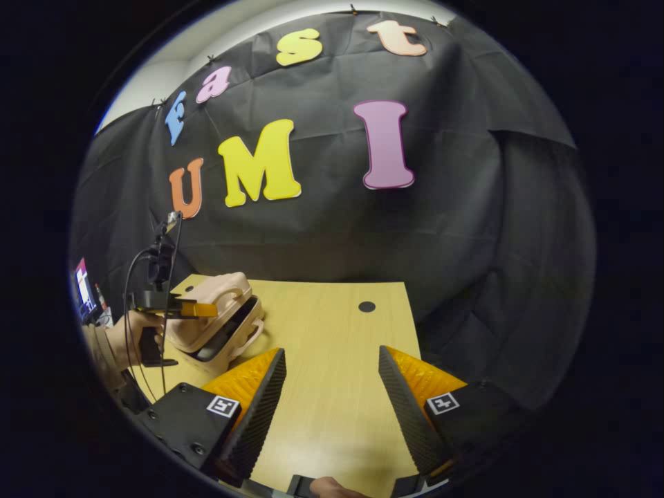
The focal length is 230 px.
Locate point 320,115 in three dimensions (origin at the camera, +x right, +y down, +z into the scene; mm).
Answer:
(-38, -533, 665)

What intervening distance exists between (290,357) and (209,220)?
740 mm

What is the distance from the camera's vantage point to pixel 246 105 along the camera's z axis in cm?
68.8

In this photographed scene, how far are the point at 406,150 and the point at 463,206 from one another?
294 mm

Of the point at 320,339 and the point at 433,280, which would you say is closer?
the point at 320,339

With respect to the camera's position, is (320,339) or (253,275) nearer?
(320,339)

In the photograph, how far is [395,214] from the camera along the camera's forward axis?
74.7cm

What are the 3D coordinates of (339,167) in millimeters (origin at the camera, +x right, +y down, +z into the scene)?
(27, -309, 715)

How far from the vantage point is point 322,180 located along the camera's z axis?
2.445 feet

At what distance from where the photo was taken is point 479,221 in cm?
69.9

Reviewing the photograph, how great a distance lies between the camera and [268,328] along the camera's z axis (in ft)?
2.091

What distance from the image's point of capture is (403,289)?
781 millimetres

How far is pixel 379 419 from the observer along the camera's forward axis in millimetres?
321

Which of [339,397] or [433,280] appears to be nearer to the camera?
[339,397]

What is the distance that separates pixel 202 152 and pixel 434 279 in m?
1.150

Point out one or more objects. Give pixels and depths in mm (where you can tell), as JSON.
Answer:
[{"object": "suitcase", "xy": [214, 321], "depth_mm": 424}, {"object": "small screen", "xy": [84, 290]}, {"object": "table", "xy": [331, 395], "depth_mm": 396}]

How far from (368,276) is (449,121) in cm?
73.3

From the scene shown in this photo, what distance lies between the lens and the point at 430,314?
2.863ft
